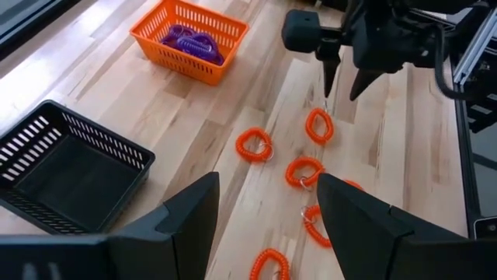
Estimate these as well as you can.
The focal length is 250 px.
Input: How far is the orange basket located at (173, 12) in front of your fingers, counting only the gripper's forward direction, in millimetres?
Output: Roughly 389 mm
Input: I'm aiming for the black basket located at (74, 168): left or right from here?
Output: Left
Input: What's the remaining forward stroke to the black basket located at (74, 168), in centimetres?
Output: Roughly 18.7 cm
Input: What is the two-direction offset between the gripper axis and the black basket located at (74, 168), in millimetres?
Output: Left by 232 mm and down by 82 mm
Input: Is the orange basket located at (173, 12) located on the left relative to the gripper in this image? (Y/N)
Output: Y
